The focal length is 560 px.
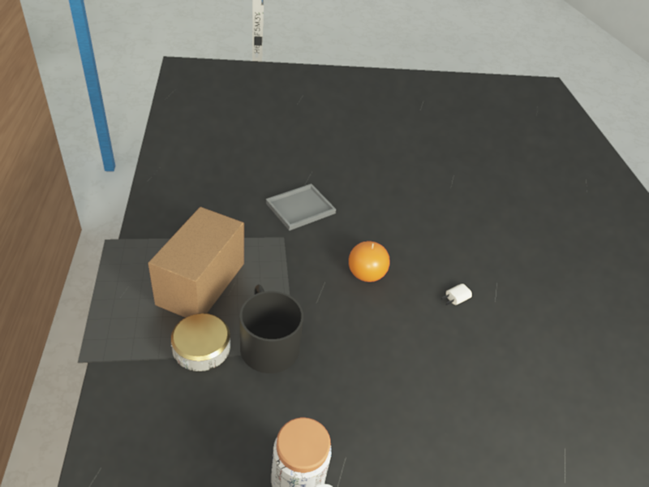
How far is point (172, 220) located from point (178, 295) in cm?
23.5

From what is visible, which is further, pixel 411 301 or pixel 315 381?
pixel 411 301

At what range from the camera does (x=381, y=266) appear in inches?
37.36

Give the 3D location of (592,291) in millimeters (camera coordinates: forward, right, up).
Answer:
(1025, 487, -88)

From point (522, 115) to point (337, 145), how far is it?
1.732 ft

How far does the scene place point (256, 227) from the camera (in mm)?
1057

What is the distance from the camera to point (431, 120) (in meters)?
1.396

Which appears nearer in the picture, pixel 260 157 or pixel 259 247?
pixel 259 247

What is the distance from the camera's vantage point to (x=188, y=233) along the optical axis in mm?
884

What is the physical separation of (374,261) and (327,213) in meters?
0.191

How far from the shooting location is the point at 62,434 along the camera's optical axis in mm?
1396

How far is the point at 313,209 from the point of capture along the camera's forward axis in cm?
110.7

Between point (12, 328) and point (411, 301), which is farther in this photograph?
point (12, 328)

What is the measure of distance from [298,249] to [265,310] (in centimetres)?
18.9

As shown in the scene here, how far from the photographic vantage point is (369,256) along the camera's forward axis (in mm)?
945

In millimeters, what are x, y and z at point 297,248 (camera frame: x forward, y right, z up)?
(1027, -50, -10)

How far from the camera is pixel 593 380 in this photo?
88.5 centimetres
